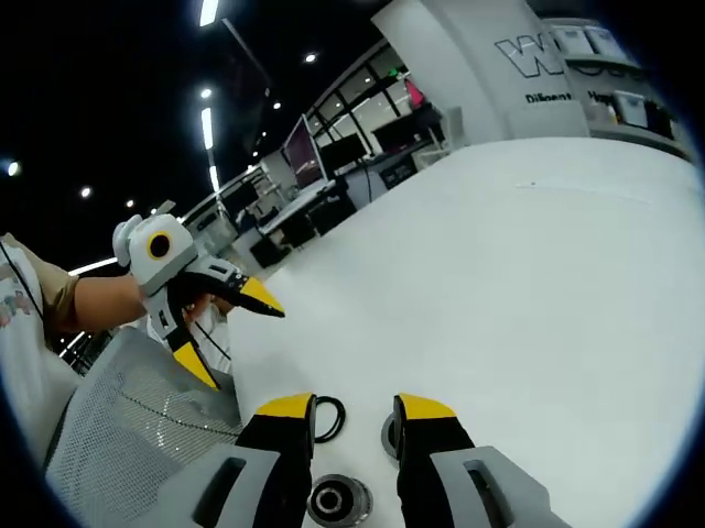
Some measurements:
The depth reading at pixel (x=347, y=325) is 27.1 centimetres.
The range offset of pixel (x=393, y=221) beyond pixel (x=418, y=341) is 26.9 centimetres.
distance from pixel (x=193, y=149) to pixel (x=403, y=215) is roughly 366.9 centimetres
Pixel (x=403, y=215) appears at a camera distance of 47.3 centimetres.
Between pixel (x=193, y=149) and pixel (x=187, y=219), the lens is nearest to pixel (x=193, y=149).
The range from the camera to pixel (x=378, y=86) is 254.7 centimetres.
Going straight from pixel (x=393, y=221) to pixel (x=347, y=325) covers 27.9 centimetres.
